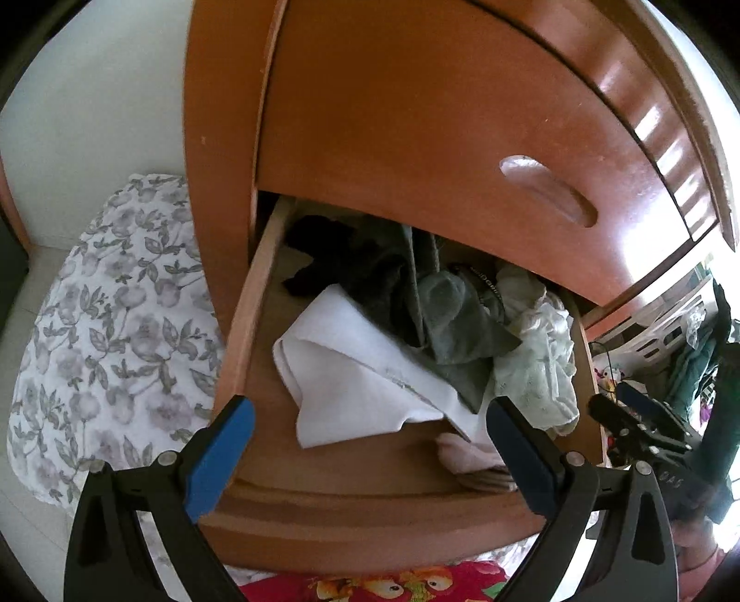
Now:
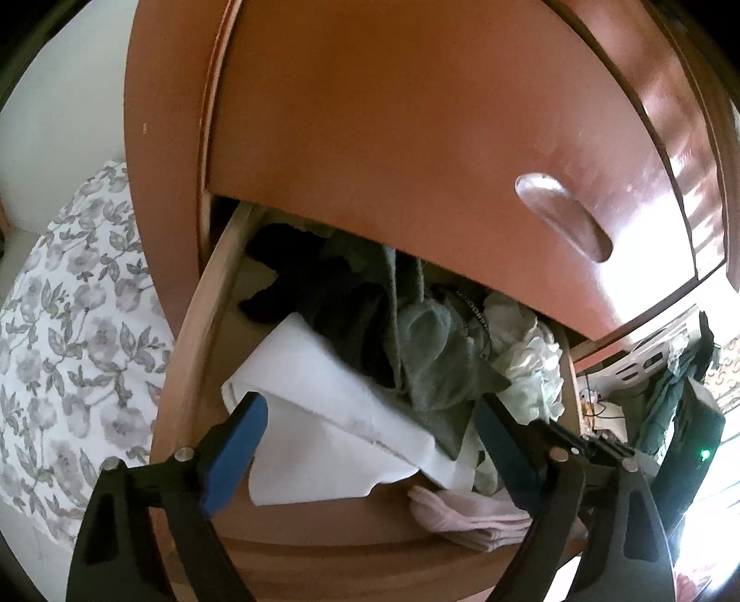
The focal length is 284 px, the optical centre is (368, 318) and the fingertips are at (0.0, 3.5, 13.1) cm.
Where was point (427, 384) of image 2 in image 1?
[446, 339]
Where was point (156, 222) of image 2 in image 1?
[210, 218]
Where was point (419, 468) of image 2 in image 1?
[444, 413]
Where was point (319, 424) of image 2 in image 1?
[357, 368]
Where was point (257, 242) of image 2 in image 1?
[293, 232]
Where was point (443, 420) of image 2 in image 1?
[464, 373]
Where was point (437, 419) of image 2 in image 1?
[458, 372]
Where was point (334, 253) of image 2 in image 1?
[361, 235]
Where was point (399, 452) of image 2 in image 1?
[426, 397]
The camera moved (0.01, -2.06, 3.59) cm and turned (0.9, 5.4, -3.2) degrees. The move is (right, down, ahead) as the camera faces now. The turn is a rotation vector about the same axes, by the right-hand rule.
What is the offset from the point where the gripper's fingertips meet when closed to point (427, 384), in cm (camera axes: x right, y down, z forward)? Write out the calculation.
In image 1: (446, 339)
Lens distortion: small
Corrected for the turn = (446, 339) rotated by (-0.9, -5.4, 3.2) degrees = (417, 347)
Parallax in y = 347 − 384 = -37 px
Pixels from centre = 347 − 318 = 29 px
Depth = (focal length × move down − pixels from centre × move ahead) ÷ parallax = (284 × (-2.06) − 29 × 3.59) ÷ (-37) = (-585.04 − 104.11) ÷ (-37) = -689.15 ÷ (-37) = 18.6 cm
Right of the camera ≈ 4.0 cm
Down from the camera ≈ 4.5 cm
From the fingertips = (right, down, depth) − fingertips = (4.0, 4.5, 18.6) − (0.0, 3.5, 13.1) = (4.0, 1.0, 5.5) cm
Between the fingers? no
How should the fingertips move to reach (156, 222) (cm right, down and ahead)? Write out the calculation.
In image 1: (210, 218)
Lens distortion: too large to triangulate
Depth by eye ≈ 12.1 cm
Right of the camera ≈ -12.1 cm
Down from the camera ≈ -5.5 cm
From the fingertips = (right, down, depth) − fingertips = (-12.1, -5.5, 12.1) − (0.0, 3.5, 13.1) = (-12.1, -9.0, -1.0) cm
Between the fingers? no
